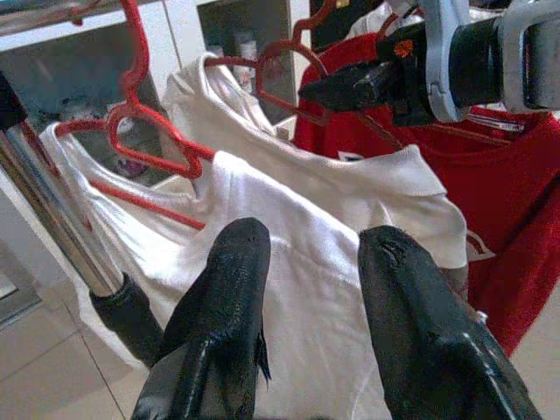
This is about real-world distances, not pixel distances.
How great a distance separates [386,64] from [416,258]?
0.18 m

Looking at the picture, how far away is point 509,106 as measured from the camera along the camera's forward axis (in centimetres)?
19.6

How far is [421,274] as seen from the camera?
2.79 inches

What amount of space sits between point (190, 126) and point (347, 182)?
173mm

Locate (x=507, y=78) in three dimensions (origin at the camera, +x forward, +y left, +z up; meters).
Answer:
(0.189, -0.118, 0.069)

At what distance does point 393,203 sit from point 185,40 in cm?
57.0

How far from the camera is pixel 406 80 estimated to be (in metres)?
0.22

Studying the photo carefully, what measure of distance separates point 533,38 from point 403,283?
0.572 feet

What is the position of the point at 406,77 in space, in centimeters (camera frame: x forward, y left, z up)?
(21.8, -7.5, 8.0)

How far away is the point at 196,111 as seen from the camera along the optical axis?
14.10 inches

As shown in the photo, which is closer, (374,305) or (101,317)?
(374,305)

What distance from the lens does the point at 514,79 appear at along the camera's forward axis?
186 mm

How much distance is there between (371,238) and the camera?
0.296ft

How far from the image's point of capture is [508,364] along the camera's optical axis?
2.50 inches

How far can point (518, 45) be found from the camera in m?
0.18

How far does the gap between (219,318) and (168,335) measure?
0.039 feet

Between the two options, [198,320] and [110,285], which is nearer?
[198,320]

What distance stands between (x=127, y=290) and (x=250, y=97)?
21.8 centimetres

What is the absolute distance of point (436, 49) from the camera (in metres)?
0.20

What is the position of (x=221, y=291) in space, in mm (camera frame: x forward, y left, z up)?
(69, 12, -16)

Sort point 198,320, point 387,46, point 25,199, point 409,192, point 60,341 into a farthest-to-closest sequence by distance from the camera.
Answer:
point 60,341 > point 409,192 > point 387,46 > point 25,199 > point 198,320

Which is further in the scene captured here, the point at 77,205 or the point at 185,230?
the point at 185,230

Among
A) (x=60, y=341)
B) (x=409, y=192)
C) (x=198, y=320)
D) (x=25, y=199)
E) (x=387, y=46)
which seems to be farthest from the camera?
(x=60, y=341)
